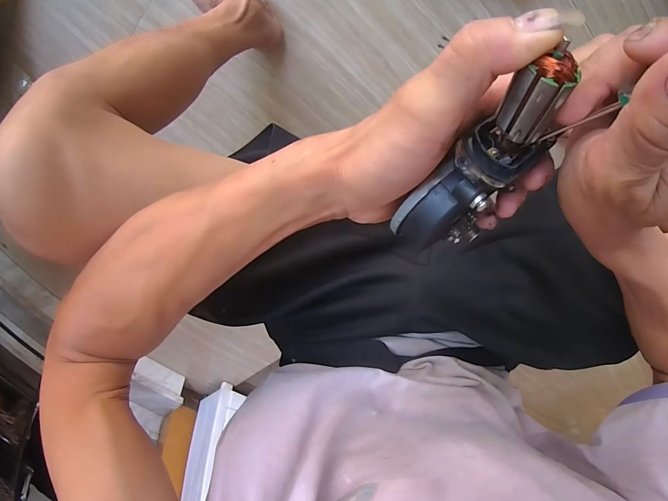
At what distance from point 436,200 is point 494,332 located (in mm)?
242

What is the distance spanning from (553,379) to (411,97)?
146.9 cm

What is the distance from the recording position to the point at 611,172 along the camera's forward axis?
0.096 m

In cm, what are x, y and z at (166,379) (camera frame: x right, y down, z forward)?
(-66.2, 47.6, 118.9)

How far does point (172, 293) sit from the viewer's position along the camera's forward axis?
0.191m

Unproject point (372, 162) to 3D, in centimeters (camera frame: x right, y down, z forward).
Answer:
(1.5, -3.6, 14.2)

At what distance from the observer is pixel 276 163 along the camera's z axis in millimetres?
166

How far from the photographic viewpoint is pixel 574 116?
0.352 ft

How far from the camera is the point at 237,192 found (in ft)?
0.564

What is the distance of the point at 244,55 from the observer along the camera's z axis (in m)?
0.508

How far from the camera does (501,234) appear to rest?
1.118 feet

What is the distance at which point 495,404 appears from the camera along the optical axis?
0.318 meters

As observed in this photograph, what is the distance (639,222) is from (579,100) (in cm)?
5.5

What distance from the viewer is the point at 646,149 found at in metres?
0.076

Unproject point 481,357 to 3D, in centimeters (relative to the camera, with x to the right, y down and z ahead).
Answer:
(17.9, 13.3, 39.7)
